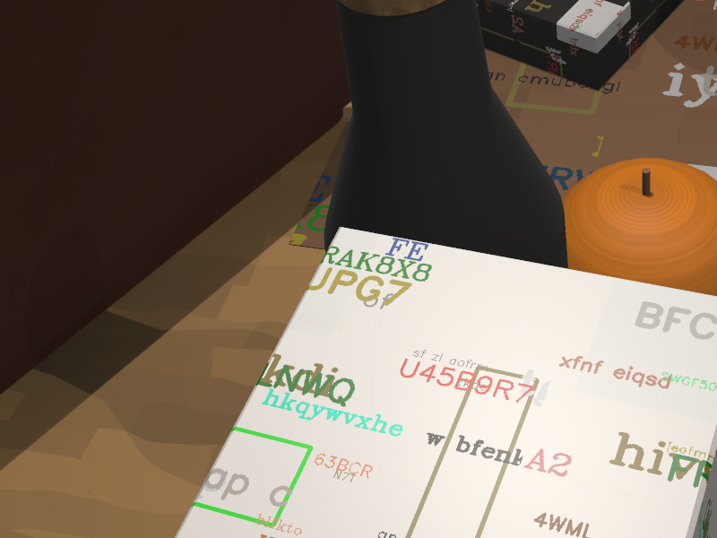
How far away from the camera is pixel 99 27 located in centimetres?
41.1

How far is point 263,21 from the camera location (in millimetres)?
479

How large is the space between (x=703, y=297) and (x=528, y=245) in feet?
0.34

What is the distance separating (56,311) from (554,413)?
325 millimetres

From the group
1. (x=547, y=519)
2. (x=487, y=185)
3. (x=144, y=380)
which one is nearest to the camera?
(x=547, y=519)

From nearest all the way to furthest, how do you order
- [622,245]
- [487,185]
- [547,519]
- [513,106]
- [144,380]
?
[547,519], [487,185], [622,245], [144,380], [513,106]

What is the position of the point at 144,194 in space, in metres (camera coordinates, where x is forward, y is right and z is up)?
(0.492, -0.078, 0.027)

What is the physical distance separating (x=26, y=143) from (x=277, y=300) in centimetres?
12.9

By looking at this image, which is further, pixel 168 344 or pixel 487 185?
pixel 168 344

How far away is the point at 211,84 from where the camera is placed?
480 millimetres

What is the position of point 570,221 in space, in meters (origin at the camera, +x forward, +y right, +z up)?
(0.440, 0.069, 0.016)

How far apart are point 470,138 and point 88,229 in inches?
8.54

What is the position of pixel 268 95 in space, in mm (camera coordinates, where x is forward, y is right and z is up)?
(515, -34, 66)

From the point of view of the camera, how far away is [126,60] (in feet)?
1.42

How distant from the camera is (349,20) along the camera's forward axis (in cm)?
27.9

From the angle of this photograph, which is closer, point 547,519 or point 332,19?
point 547,519

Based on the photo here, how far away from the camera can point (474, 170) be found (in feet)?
0.99

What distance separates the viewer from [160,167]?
0.49 meters

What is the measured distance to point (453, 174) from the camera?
30.0 cm

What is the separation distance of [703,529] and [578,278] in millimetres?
45

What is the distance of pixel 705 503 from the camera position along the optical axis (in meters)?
0.20

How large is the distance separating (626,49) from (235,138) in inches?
6.76
